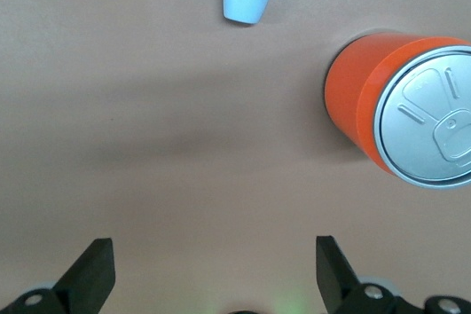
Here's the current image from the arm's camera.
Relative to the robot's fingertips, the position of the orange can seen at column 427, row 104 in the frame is higher.
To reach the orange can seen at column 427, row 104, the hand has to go right.
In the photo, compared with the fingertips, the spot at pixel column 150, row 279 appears lower.
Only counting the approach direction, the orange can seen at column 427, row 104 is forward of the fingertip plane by 21.6 cm.
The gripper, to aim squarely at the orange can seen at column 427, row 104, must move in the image up.
